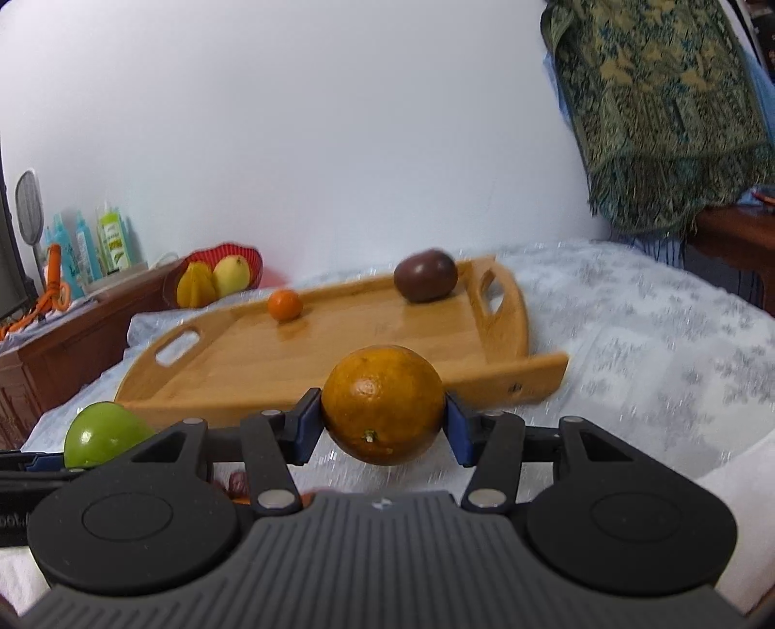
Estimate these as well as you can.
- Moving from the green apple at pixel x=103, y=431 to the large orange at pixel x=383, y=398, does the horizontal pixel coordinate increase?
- yes
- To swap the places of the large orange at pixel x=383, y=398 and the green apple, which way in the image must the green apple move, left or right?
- right
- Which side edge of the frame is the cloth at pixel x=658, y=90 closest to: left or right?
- right
